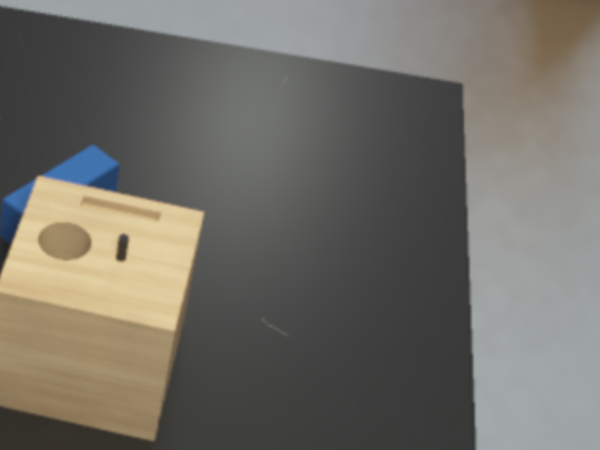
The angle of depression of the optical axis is 43 degrees.
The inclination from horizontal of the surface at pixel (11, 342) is 90 degrees.
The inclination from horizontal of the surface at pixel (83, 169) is 1 degree.
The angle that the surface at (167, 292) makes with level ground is 0 degrees.
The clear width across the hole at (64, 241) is 2.2 cm.
